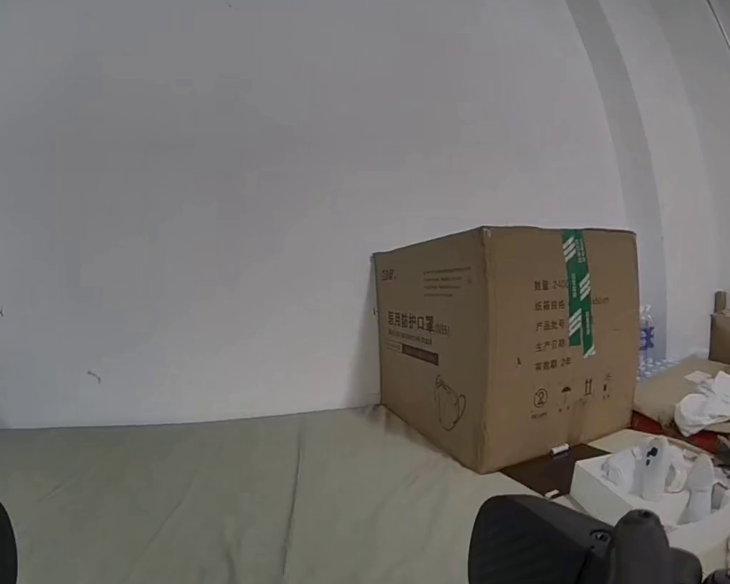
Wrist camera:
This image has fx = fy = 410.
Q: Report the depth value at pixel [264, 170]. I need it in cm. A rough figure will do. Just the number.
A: 123
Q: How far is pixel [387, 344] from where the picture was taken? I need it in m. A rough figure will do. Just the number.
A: 1.29
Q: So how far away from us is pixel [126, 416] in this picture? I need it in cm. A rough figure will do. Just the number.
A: 107
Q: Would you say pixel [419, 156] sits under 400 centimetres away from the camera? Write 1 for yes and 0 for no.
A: 1
